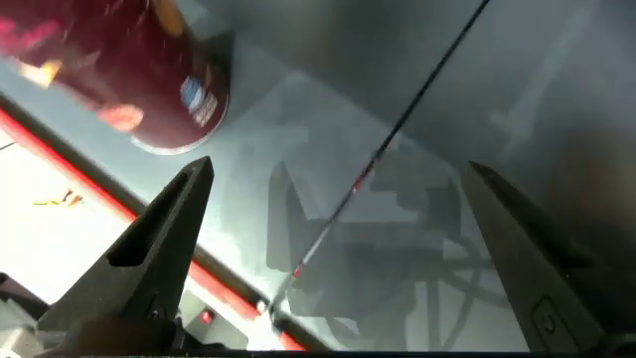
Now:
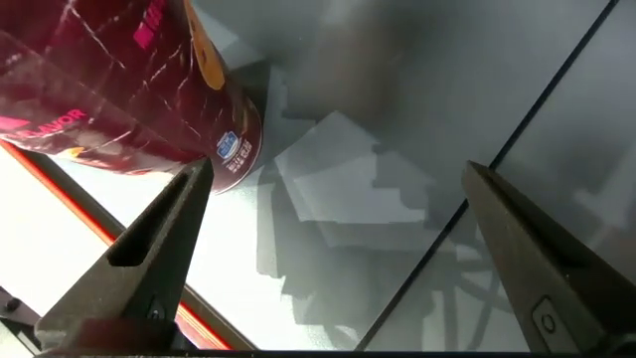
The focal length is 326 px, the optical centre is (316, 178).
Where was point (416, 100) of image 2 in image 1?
[366, 58]
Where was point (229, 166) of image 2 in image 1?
[195, 117]
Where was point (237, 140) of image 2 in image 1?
[200, 90]
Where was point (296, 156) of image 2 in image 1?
[261, 111]
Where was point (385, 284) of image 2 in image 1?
[343, 216]
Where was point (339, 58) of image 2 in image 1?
[296, 25]
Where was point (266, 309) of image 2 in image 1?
[240, 243]
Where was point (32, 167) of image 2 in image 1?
[24, 134]
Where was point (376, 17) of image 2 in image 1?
out of view
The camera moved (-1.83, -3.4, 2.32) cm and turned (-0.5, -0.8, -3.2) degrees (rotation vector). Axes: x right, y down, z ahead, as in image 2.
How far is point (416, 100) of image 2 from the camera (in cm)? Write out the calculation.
Match in image 1: (366, 58)
Lens distortion: small
Corrected for the turn = (366, 58) rotated by (0.5, 0.8, 3.2) degrees = (378, 58)
Parallax in y = 58 − 100 = -42 px
Pixels from centre = 58 − 178 = -120 px
Depth = (focal length × move down − pixels from centre × move ahead) / parallax = (326 × (-3.4) − (-120) × 2.32) / (-42) = (-1108.4 − (-278.4)) / (-42) = -830 / (-42) = 19.8 cm
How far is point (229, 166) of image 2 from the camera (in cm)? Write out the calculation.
Match in image 1: (195, 117)
Lens distortion: small
Corrected for the turn = (195, 117) rotated by (0.5, 0.8, 3.2) degrees = (204, 108)
Parallax in y = 108 − 166 = -58 px
Pixels from centre = 108 − 178 = -70 px
Depth = (focal length × move down − pixels from centre × move ahead) / parallax = (326 × (-3.4) − (-70) × 2.32) / (-58) = (-1108.4 − (-162.4)) / (-58) = -946 / (-58) = 16.3 cm
